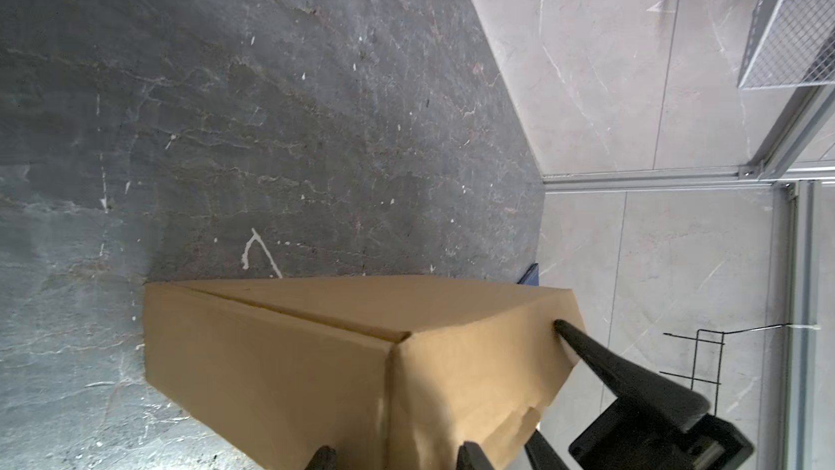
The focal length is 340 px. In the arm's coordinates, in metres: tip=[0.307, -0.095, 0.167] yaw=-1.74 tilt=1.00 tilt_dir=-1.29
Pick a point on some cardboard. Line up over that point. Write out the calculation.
Cardboard: at (390, 368)
Where the gripper would land: (161, 357)
Gap right in the image ≈ -0.008 m (as if seen from straight overhead; perspective puts the point's pixel right of the landing spot)
Gap up in the image ≈ 0.030 m (as if seen from straight overhead; perspective puts the point's pixel below the landing spot)
Image right, in the arm's axes = (cos(yaw), sin(yaw)) = (cos(-1.74), sin(-1.74)) = (-0.168, -0.986)
Image up, in the arm's axes = (-sin(yaw), cos(yaw)) = (0.986, -0.168)
Move = gap right × image right + gap up × image up = -0.008 × (-0.168, -0.986) + 0.030 × (0.986, -0.168) = (0.031, 0.003) m
New position = tip + move = (0.307, -0.095) + (0.031, 0.003) = (0.338, -0.092) m
Length of the move = √(0.031² + 0.003²) = 0.031 m
Lined up already (within 0.02 m)? 0.031 ≥ 0.02, so no
